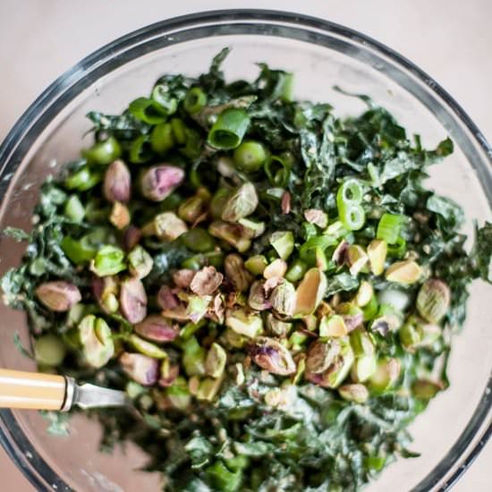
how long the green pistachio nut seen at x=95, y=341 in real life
18 millimetres

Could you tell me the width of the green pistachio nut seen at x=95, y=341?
11 millimetres

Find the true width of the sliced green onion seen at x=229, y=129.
11 millimetres

